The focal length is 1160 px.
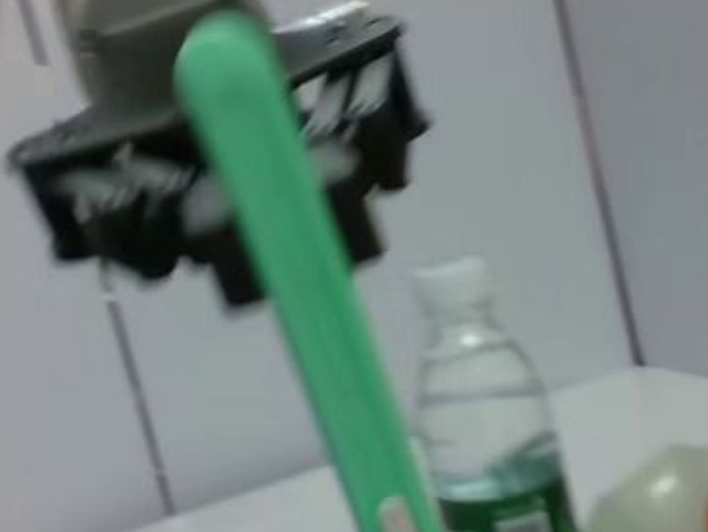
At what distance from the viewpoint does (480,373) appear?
1.600 ft

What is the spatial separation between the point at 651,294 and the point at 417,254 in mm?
192

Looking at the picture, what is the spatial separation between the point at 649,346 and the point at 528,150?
0.624 ft

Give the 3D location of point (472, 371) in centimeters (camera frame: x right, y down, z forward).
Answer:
(5.0, 4.5, 48.8)

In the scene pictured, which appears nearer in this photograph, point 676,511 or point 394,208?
point 676,511

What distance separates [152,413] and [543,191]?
356 mm

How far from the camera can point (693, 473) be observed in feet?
1.808

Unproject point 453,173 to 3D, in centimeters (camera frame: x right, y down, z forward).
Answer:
(7.9, -7.3, 92.1)

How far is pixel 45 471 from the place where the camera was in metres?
0.859

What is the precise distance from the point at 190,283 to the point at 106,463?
14.7cm

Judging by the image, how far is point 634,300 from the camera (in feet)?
3.124

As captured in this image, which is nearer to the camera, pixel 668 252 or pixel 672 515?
pixel 672 515

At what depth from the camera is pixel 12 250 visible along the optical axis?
0.844m

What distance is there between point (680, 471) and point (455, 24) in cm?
46.8

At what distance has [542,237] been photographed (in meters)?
0.943

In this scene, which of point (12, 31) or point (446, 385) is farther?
point (12, 31)

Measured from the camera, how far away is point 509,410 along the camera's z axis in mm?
486

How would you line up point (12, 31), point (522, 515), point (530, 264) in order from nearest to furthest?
point (522, 515) < point (12, 31) < point (530, 264)

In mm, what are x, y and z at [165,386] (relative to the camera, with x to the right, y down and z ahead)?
(-141, 91, 880)

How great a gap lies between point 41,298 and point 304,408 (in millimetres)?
214

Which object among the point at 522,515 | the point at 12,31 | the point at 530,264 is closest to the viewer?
the point at 522,515

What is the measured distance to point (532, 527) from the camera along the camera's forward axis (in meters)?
0.482

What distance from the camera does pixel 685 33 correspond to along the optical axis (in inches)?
31.44
